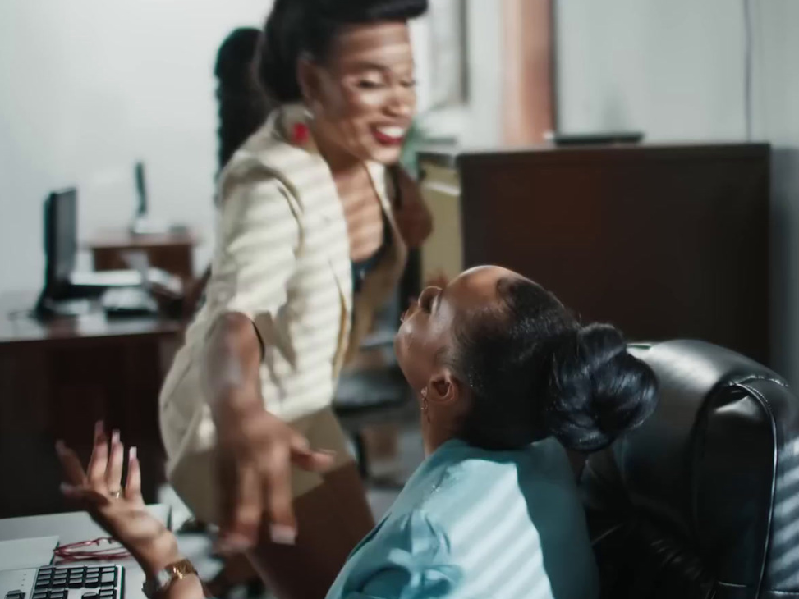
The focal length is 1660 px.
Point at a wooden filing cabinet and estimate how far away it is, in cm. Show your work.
Position in the image: (618, 233)
Edge pixels: (424, 194), (769, 264)
Size in the image = √((769 − 424)² + (264 − 194)²) = 352 px
Physical size ≈ 62.8 cm
Depth = focal length × physical size / size in the image = 1660 × 62.8 / 352 = 296.2 cm
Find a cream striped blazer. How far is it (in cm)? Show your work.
Position in the image: (281, 299)
Edge pixels: (213, 520), (305, 115)
Size in the image = √((305 − 213)² + (520 − 115)²) = 415 px
Physical size ≈ 69.1 cm
Depth = focal length × physical size / size in the image = 1660 × 69.1 / 415 = 276.4 cm
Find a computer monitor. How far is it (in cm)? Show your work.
Position in the image: (57, 250)
Edge pixels: (51, 314), (64, 189)
Size in the image = √((64 − 51)² + (314 − 189)²) = 126 px
Physical size ≈ 31.8 cm
Depth = focal length × physical size / size in the image = 1660 × 31.8 / 126 = 419.0 cm
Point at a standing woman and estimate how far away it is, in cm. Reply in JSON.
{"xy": [302, 283], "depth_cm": 274.9}
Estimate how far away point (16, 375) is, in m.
3.827
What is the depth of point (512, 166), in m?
2.946
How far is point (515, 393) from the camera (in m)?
2.103
